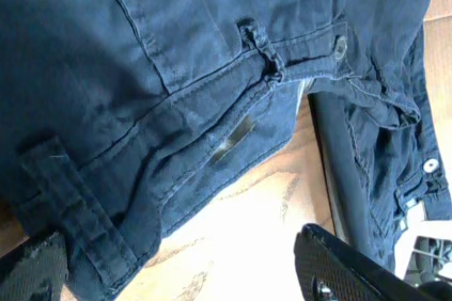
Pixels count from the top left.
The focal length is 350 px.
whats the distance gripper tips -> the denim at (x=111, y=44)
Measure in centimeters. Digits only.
7.0
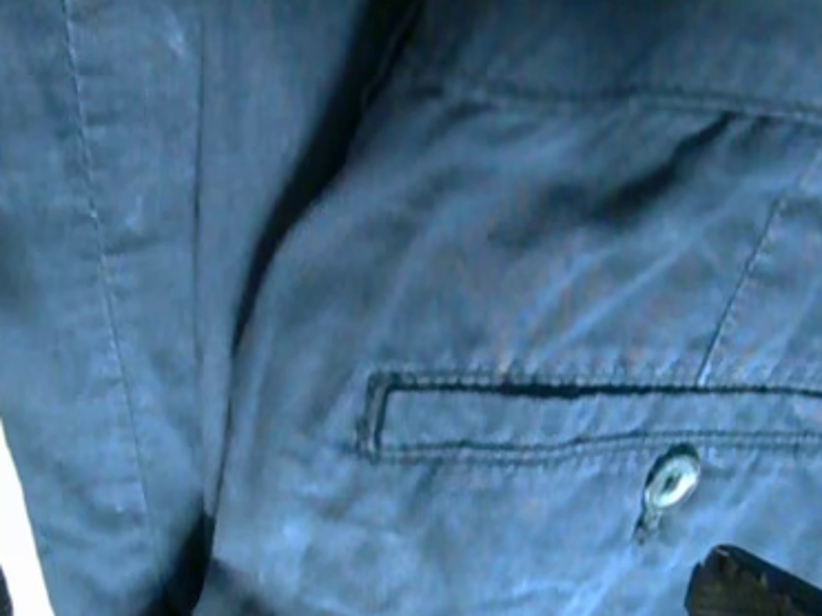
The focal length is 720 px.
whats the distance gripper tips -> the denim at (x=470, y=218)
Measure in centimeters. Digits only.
8.2
